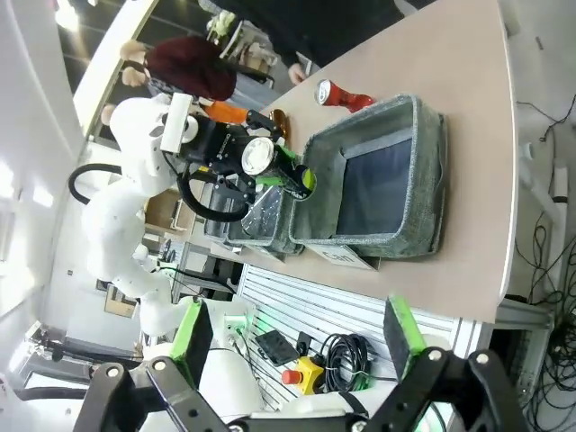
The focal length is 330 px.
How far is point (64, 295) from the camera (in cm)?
501.1
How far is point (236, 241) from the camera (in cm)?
85.5
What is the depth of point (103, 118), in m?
2.334
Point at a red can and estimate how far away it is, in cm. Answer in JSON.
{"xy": [328, 94], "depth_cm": 56.2}
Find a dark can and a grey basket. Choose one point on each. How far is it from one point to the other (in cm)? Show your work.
Dark can: at (266, 161), depth ~ 42.6 cm
Grey basket: at (399, 128), depth ~ 52.6 cm
Difference in the image plane ~ 23.4 cm
Depth difference = 52.6 - 42.6 = 10.0 cm
Straight-line distance = sqrt(difference in the image plane**2 + depth difference**2) = sqrt(23.4**2 + 10.0**2) = 25.4 cm
